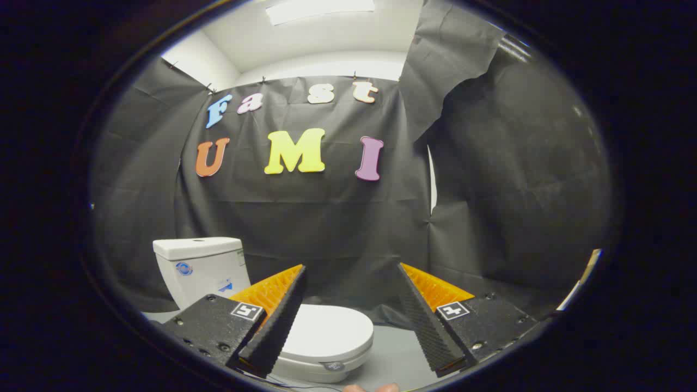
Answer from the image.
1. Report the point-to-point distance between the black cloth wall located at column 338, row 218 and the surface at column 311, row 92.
About 1090 mm.
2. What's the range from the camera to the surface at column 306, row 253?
About 1067 mm.
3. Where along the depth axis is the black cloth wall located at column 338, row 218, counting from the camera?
About 1093 mm.
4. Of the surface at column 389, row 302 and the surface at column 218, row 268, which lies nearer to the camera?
The surface at column 218, row 268.
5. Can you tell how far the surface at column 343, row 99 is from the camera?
About 1087 mm.
